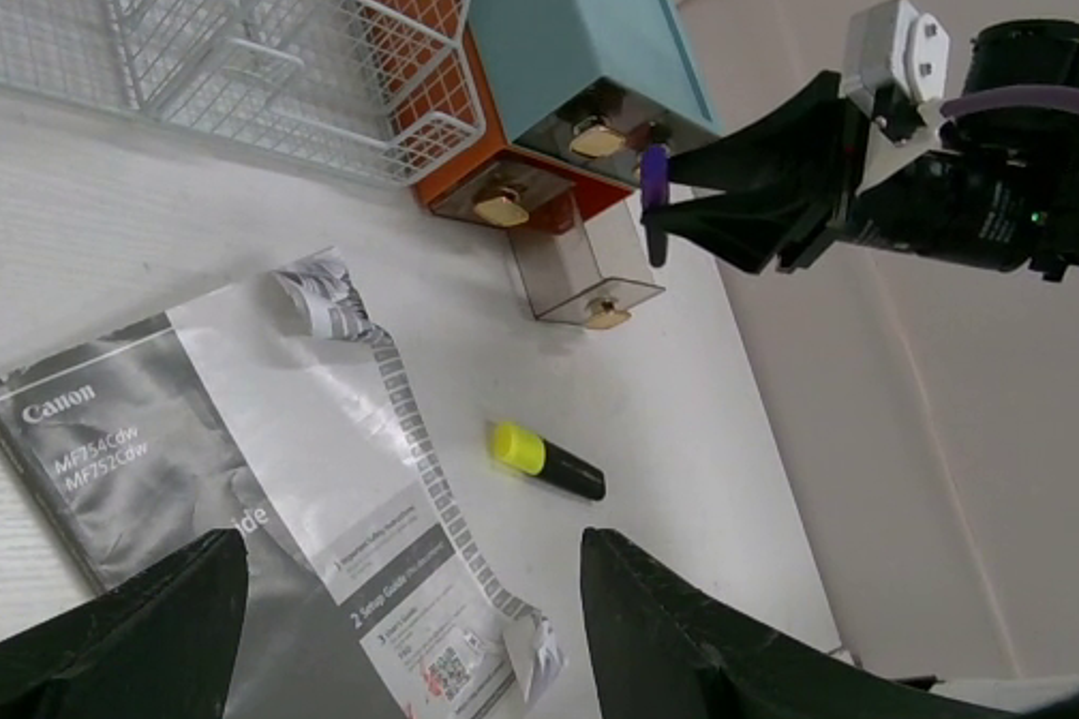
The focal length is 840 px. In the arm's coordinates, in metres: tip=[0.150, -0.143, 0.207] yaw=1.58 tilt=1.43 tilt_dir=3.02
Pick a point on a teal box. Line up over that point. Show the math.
Teal box: pixel (594, 78)
Going straight down, the gripper lands at: (7, 712)
Offset right in the picture ≈ 0.180 m
Offset up in the picture ≈ 0.340 m
Picture right, in the arm's axes = (cos(yaw), sin(yaw)) = (cos(1.58), sin(1.58)) = (-0.009, 1.000)
Picture up, in the arm's axes = (-sin(yaw), cos(yaw)) = (-1.000, -0.009)
Move = offset right × picture right + offset up × picture up = 0.180 × (-0.009, 1.000) + 0.340 × (-1.000, -0.009) = (-0.342, 0.177) m
Target = tip + move = (0.150, -0.143) + (-0.342, 0.177) = (-0.192, 0.034) m
Distance to move = √((-0.342)² + 0.177²) = 0.385 m
Lined up before the move (within 0.02 m)? 0.385 ≥ 0.02, so no
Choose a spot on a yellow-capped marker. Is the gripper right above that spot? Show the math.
Yellow-capped marker: pixel (517, 448)
Going straight down, the gripper lands at: (7, 712)
Offset right in the picture ≈ 0.252 m
Offset up in the picture ≈ 0.188 m
Picture right, in the arm's axes = (cos(yaw), sin(yaw)) = (cos(1.58), sin(1.58)) = (-0.009, 1.000)
Picture up, in the arm's axes = (-sin(yaw), cos(yaw)) = (-1.000, -0.009)
Move = offset right × picture right + offset up × picture up = 0.252 × (-0.009, 1.000) + 0.188 × (-1.000, -0.009) = (-0.190, 0.250) m
Target = tip + move = (0.150, -0.143) + (-0.190, 0.250) = (-0.040, 0.107) m
Distance to move = √((-0.190)² + 0.250²) = 0.314 m
Lined up (within 0.02 m)? 0.314 ≥ 0.02, so no
